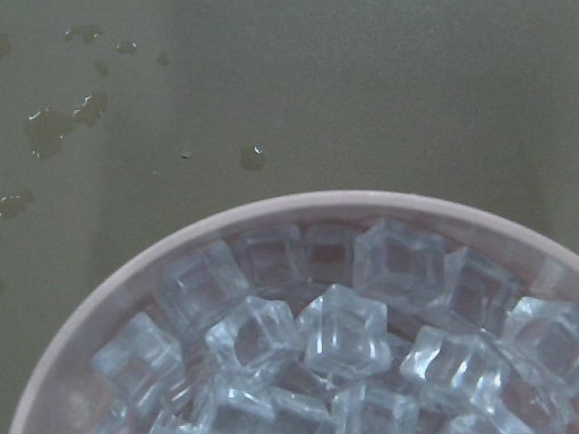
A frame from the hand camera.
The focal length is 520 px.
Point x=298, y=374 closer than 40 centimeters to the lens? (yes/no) yes
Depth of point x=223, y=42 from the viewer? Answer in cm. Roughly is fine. 23 centimeters
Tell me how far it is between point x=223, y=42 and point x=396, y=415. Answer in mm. 163 millimeters
